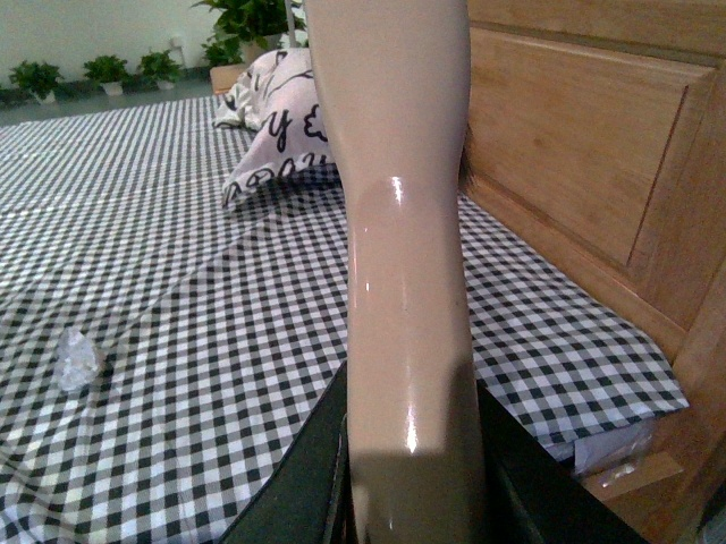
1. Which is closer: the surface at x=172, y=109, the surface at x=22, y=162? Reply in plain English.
In this photo, of the surface at x=172, y=109 and the surface at x=22, y=162, the one closer to the camera is the surface at x=22, y=162.
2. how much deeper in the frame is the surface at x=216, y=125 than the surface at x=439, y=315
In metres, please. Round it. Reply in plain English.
The depth of the surface at x=216, y=125 exceeds that of the surface at x=439, y=315 by 1.08 meters.
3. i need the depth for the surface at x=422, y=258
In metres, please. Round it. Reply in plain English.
The estimated depth of the surface at x=422, y=258 from the camera is 0.08 meters.
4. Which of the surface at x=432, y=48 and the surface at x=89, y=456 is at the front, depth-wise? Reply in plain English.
Comparing the surface at x=432, y=48 with the surface at x=89, y=456, the nearer to the camera is the surface at x=432, y=48.
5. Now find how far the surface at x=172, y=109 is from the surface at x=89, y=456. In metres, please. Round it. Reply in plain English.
The actual distance between the surface at x=89, y=456 and the surface at x=172, y=109 is close to 1.24 meters.
